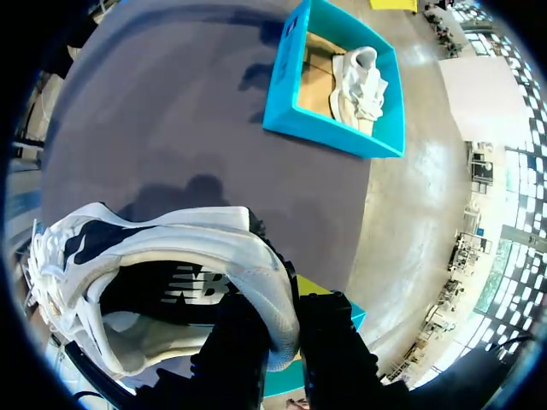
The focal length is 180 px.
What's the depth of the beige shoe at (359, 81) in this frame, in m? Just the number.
0.307

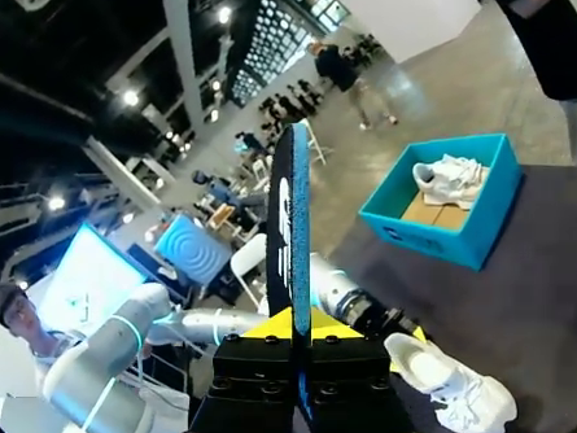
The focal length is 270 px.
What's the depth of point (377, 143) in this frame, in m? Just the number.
3.438

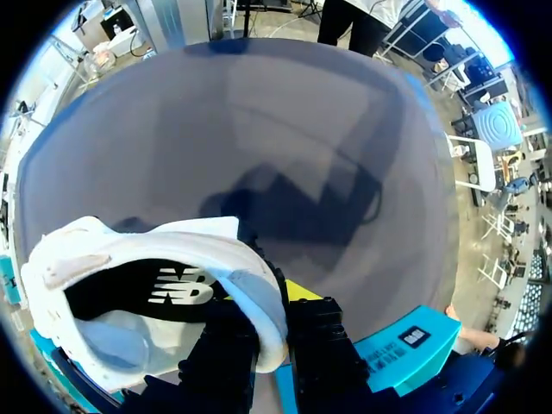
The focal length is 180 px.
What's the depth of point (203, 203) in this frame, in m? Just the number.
0.231

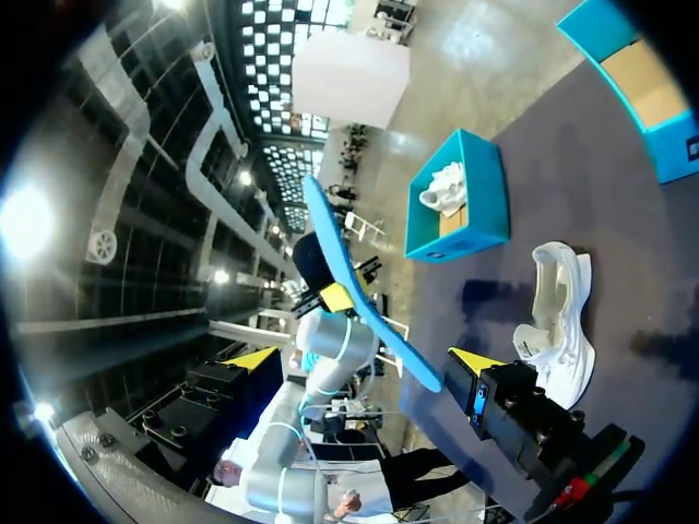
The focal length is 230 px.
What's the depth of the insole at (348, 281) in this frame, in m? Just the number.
0.197

